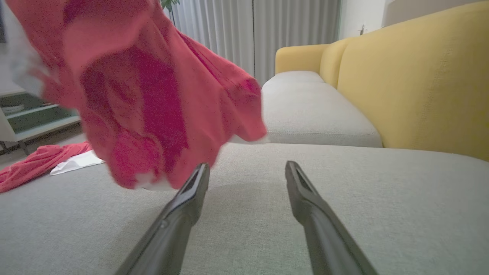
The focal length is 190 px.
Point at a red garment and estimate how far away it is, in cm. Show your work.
Location: (50, 155)
Opposite edges: (36, 151), (46, 171)
Size in the image = √((46 − 36)² + (171 − 151)²) = 22 px
Physical size ≈ 4.9 cm
Distance = focal length × physical size / size in the image = 190 × 4.9 / 22 = 42.3 cm
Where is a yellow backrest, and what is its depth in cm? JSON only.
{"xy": [413, 79], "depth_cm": 49.5}
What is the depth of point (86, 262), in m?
0.208
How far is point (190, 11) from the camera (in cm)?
342.1
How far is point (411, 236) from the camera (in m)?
0.202
